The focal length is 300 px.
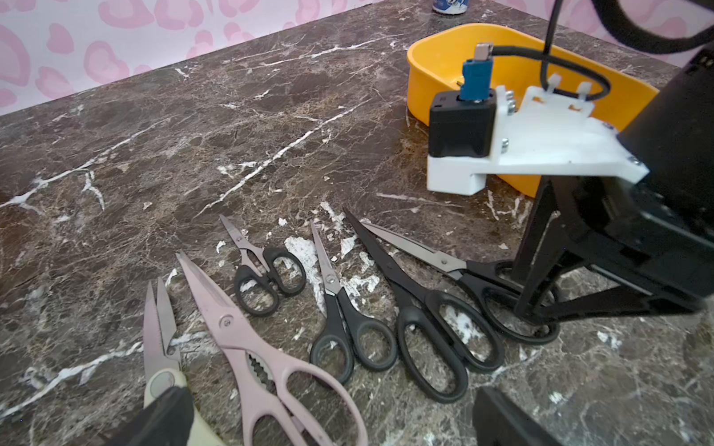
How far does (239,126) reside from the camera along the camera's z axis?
37.9 cm

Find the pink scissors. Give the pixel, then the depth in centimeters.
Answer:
(237, 336), 21.0 centimeters

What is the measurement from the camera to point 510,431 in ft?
0.26

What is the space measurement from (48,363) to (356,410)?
22.7cm

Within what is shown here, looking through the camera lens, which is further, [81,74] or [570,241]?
[81,74]

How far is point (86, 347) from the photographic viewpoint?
0.21 metres

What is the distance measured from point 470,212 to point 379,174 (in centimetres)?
10.0

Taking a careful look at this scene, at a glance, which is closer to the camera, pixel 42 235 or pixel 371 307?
pixel 371 307

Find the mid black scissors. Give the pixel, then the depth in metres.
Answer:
(338,309), 0.231 metres

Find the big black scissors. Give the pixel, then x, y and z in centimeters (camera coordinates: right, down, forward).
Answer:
[422, 299], at (5.1, 5.7, 24.1)

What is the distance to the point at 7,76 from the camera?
38.8cm

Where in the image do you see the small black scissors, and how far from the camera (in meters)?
(265, 271), 0.255 meters

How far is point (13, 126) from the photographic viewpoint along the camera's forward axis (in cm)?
36.5

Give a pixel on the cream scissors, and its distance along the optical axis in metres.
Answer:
(163, 336), 0.210 metres

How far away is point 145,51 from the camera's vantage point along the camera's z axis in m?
0.47

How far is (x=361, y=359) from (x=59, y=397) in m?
0.21

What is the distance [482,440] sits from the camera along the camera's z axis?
94 millimetres

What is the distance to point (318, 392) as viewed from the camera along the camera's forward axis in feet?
0.66

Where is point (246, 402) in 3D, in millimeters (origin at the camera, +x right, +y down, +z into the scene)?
(-73, 112, 189)

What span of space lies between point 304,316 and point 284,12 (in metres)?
0.58

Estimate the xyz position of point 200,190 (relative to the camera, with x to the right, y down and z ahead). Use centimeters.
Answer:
(-16.9, -3.3, 30.9)

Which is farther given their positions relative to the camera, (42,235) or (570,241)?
(42,235)
